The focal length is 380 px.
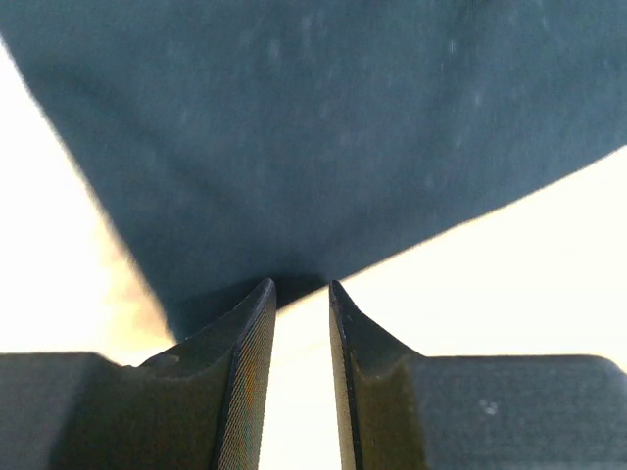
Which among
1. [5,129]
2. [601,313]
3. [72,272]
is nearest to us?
[5,129]

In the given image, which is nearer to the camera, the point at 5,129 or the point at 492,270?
the point at 5,129

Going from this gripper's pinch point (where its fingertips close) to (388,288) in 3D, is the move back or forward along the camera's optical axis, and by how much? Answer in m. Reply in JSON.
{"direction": "forward", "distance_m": 0.038}

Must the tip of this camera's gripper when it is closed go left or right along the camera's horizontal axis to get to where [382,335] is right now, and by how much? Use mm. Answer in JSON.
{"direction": "right", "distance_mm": 22}

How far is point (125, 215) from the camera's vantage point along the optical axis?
0.12 meters

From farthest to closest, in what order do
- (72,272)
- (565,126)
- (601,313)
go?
1. (601,313)
2. (565,126)
3. (72,272)

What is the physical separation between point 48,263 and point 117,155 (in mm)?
44

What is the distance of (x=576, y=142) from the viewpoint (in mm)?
174

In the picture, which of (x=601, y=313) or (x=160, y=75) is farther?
(x=601, y=313)

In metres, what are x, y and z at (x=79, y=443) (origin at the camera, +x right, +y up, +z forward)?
(-0.021, -0.018, 0.034)

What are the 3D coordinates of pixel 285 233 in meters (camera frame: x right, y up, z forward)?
(-0.012, 0.002, 0.147)

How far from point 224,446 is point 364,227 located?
10.5cm

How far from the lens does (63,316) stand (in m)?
0.13

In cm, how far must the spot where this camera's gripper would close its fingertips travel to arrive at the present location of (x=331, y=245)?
2.2

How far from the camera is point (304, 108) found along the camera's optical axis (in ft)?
0.43

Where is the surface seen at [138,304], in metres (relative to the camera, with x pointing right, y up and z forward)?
(-0.066, -0.024, 0.142)

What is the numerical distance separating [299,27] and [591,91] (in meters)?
0.14

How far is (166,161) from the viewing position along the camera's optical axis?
0.12m

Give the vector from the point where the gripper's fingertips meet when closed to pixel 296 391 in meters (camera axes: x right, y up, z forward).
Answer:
(-0.003, -0.056, 0.040)

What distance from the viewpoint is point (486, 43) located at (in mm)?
146

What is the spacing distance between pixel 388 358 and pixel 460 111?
0.11 m

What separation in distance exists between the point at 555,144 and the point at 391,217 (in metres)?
0.08

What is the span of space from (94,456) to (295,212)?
0.11m

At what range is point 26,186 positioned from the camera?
4.50 inches

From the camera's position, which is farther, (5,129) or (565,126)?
(565,126)

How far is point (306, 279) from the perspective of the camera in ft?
0.52

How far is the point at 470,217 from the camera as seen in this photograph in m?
0.17
